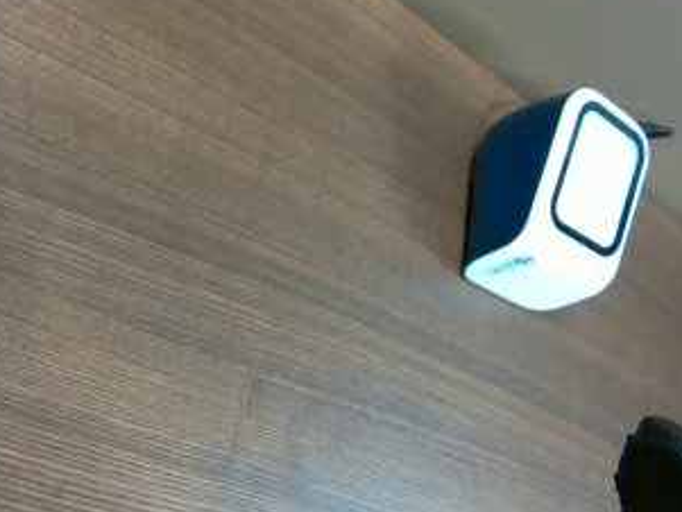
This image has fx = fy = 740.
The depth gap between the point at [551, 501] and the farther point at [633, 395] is 92mm.
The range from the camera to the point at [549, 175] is 444mm.
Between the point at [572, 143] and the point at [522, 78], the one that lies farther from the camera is the point at [522, 78].
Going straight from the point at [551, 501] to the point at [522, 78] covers 300mm.
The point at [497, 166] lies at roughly 483mm from the camera.
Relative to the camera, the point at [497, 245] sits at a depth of 456mm.
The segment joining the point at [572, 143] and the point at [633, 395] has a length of 231mm.
